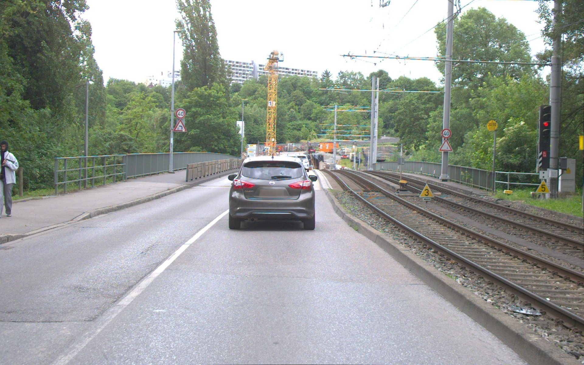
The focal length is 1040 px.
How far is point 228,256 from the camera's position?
15660mm

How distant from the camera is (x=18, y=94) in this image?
3640 cm

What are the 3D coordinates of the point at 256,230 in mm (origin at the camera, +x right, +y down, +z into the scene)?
(-667, 1026, 20735)

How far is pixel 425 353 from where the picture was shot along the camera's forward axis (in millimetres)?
8213

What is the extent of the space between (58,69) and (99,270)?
32288 millimetres

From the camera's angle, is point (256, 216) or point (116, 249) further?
point (256, 216)

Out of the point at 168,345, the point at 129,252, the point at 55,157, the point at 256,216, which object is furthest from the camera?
the point at 55,157

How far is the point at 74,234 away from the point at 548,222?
14983mm

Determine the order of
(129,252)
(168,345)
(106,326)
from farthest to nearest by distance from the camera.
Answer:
(129,252), (106,326), (168,345)

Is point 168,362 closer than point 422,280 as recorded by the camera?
Yes

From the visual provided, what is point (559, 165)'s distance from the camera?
4149 centimetres

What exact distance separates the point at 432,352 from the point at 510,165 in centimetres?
4095

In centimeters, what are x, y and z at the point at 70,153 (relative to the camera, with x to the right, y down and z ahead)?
(-862, -98, 4087)

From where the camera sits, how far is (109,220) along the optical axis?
2336 cm

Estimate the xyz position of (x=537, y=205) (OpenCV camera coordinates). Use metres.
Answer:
(8.35, 0.91, 35.26)

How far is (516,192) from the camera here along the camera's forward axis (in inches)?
1721

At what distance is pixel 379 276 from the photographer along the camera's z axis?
526 inches

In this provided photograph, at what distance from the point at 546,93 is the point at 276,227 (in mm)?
32560

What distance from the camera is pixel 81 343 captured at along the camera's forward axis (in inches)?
342

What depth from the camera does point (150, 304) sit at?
10.9m

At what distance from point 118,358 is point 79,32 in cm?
3799

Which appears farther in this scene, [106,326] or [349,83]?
[349,83]

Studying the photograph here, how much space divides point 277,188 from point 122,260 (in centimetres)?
567
